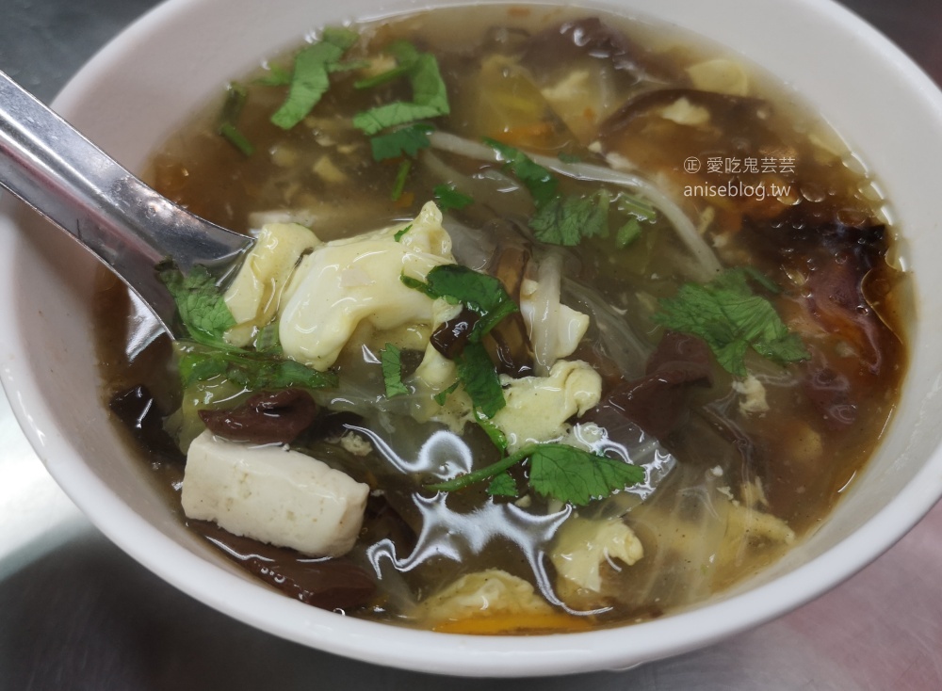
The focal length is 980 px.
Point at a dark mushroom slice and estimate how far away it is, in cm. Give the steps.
Position in the image: (265, 417)
Endpoints: (206, 425), (316, 409)
Apparent size = √((316 - 206)² + (425 - 409)²) = 111 px
Actual size ≈ 1.6 cm
Distance from the camera = focal length × actual size / apparent size = 980 × 1.6 / 111 = 14.1 cm
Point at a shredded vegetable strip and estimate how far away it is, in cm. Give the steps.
Position in the image: (601, 177)
Endpoints: (434, 132), (720, 265)
Apparent size = √((720 - 434)² + (265 - 132)²) = 315 px
Actual size ≈ 5.7 cm
Distance from the camera = focal length × actual size / apparent size = 980 × 5.7 / 315 = 17.7 cm
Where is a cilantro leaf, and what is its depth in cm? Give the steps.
Position in the image: (556, 474)
Endpoints: (426, 487), (644, 474)
Apparent size = √((644 - 426)² + (487 - 474)²) = 218 px
Actual size ≈ 3.2 cm
Distance from the camera = focal length × actual size / apparent size = 980 × 3.2 / 218 = 14.4 cm
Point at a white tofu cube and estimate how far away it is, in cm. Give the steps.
Position in the image: (272, 496)
Endpoints: (186, 470), (361, 522)
Apparent size = √((361 - 186)² + (522 - 470)²) = 183 px
Actual size ≈ 2.5 cm
Distance from the camera = focal length × actual size / apparent size = 980 × 2.5 / 183 = 13.4 cm
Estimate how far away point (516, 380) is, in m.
0.149
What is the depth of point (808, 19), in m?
0.171
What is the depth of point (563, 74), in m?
0.194
